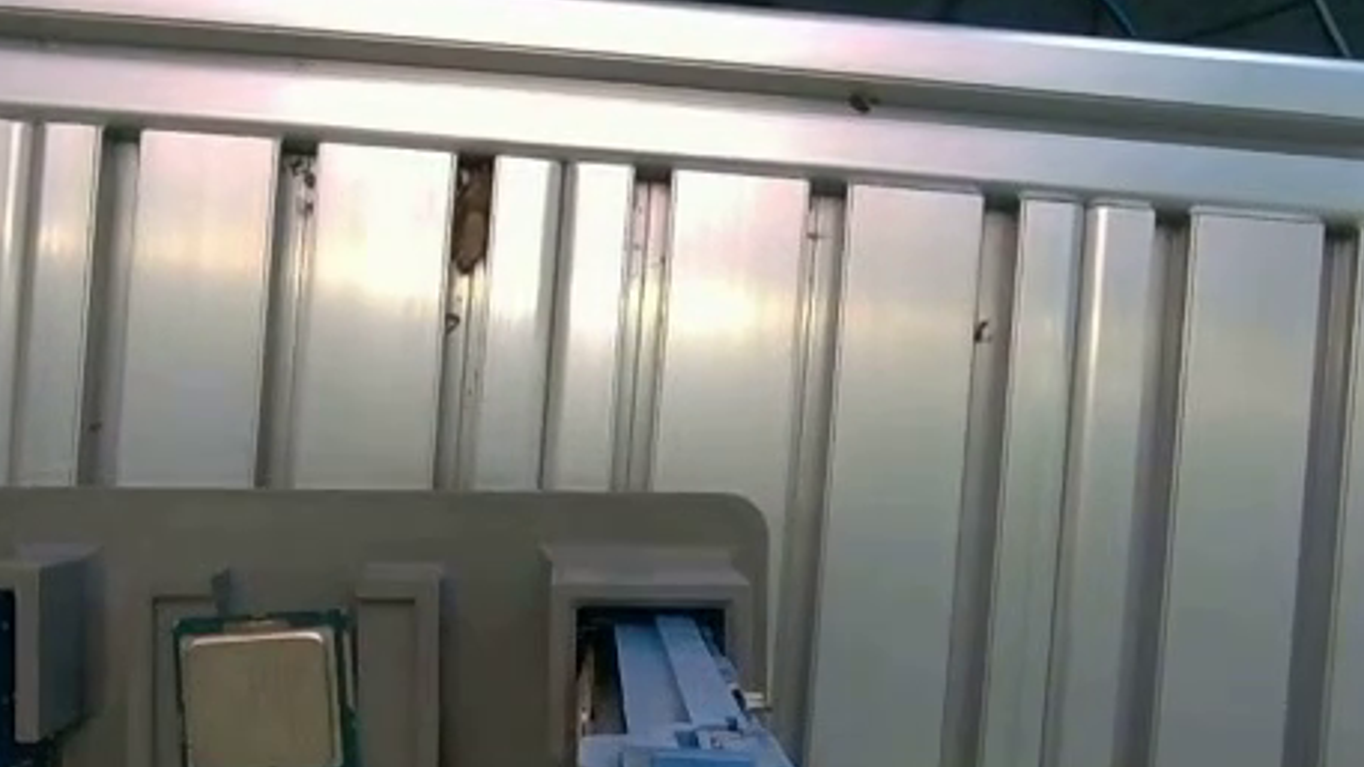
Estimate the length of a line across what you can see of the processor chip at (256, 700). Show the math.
Physical size ≈ 3.4 cm
Opposite edges: (183, 706), (349, 693)
Apparent size = sqrt((349 - 183)^2 + (706 - 693)^2) = 167 px
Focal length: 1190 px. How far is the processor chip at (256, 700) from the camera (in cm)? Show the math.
Distance from the camera = focal length * physical size / apparent size = 1190 * 3.4 / 167 = 24.2 cm
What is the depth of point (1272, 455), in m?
0.271
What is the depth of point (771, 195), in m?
0.269
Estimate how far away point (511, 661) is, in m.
0.257
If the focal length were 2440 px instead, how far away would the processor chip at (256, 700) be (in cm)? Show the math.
Distance from the camera = focal length * physical size / apparent size = 2440 * 3.4 / 167 = 49.7 cm
